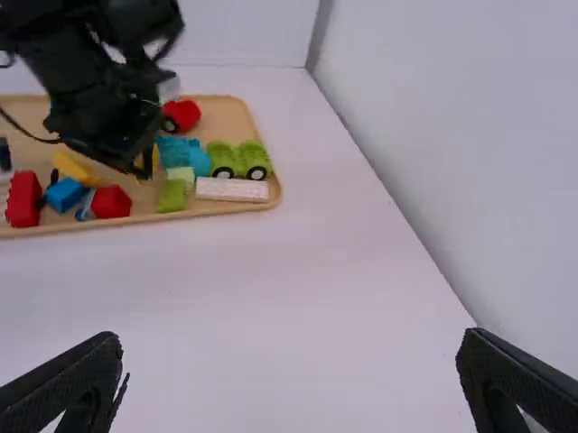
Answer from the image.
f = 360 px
> The block at 211,188 on the left side of the tool?
[A] No
[B] Yes
B
> I need the approach-axis distance from the fingertips to the block at 211,188.
[A] 0.369 metres
[B] 0.171 metres
A
